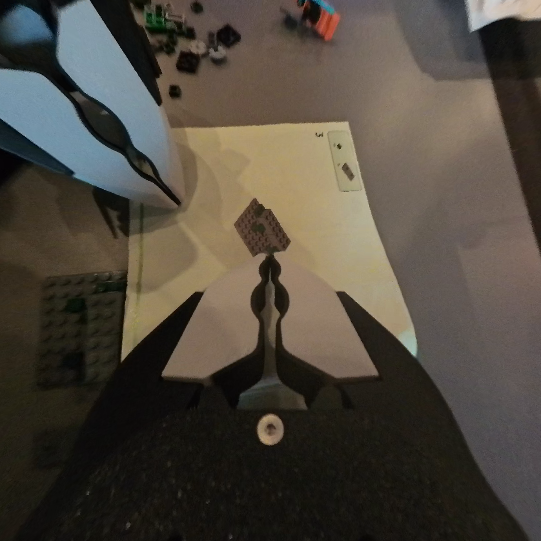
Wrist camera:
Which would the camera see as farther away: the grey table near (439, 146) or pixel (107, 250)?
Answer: The grey table near (439, 146)
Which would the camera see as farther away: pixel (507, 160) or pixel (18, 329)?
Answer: Pixel (507, 160)
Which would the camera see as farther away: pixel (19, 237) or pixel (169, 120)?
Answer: Pixel (169, 120)
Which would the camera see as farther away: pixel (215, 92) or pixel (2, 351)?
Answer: Pixel (215, 92)
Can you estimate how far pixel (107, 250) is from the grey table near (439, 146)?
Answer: 0.276 m
